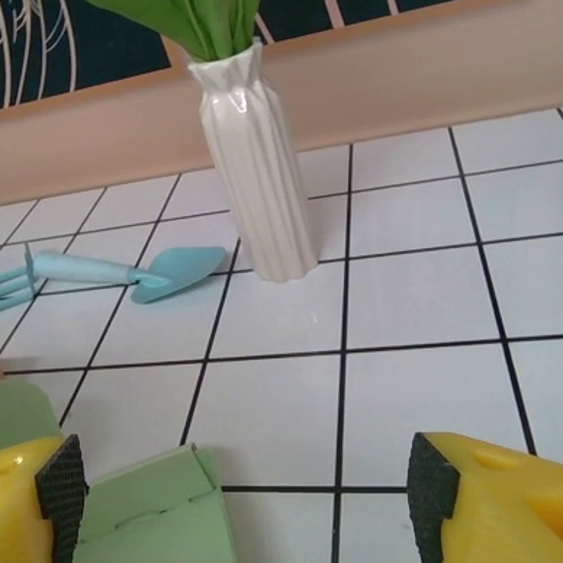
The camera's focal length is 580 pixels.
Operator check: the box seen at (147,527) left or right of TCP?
Left.
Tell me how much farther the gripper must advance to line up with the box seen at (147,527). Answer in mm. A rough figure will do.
152 millimetres.
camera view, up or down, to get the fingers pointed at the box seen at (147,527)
Down.
